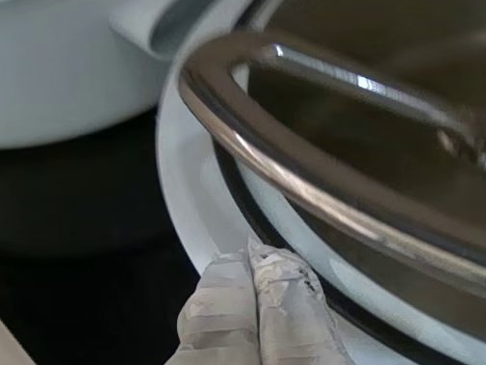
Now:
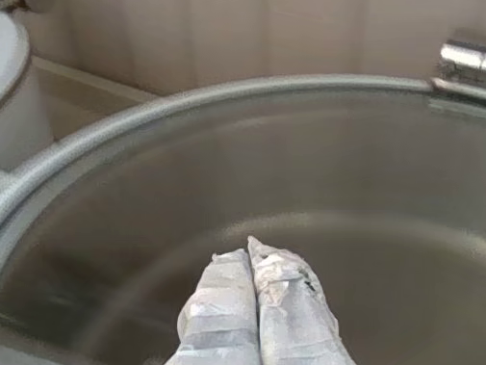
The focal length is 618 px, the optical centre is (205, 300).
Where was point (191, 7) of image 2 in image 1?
out of view
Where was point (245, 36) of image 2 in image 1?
out of view
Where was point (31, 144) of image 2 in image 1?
out of view
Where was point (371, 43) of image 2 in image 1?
out of view
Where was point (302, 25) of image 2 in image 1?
out of view
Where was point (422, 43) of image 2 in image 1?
out of view
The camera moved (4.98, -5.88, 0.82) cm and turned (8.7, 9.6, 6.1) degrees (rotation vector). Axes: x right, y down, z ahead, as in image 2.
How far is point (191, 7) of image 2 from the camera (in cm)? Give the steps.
Match in image 1: out of view, so can't triangulate
Depth by eye ≈ 48.3 cm
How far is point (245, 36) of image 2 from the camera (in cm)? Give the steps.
Match in image 1: out of view, so can't triangulate
Depth by eye ≈ 46.2 cm
